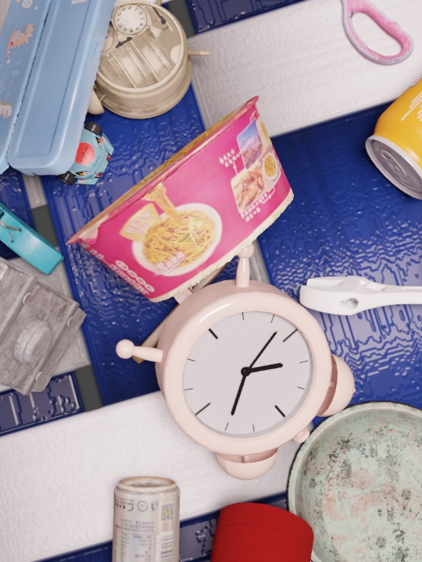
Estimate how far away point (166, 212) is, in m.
0.505
